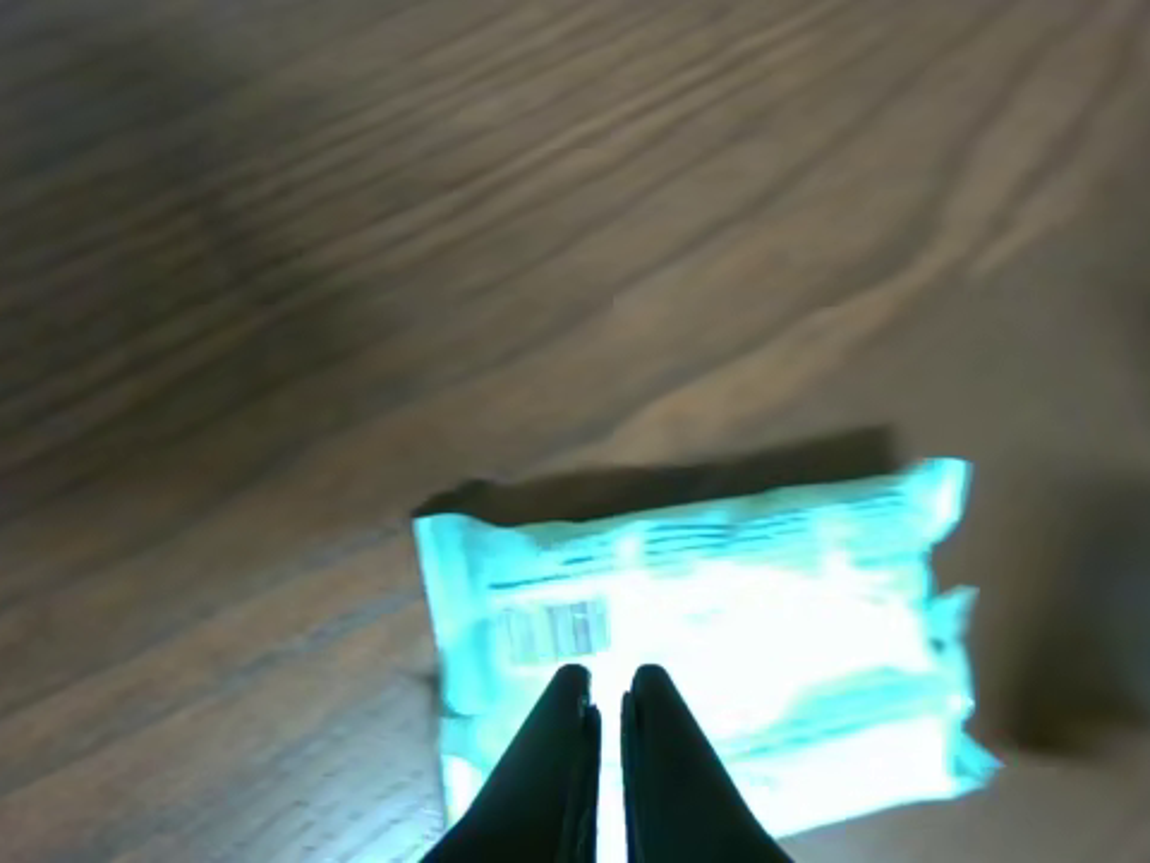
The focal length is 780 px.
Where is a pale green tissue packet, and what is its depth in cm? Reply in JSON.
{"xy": [717, 634], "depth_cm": 16.6}
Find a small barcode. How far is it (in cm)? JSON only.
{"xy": [561, 629], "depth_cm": 15.9}
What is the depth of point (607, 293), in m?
0.190
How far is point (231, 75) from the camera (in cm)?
16.8
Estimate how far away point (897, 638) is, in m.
0.179
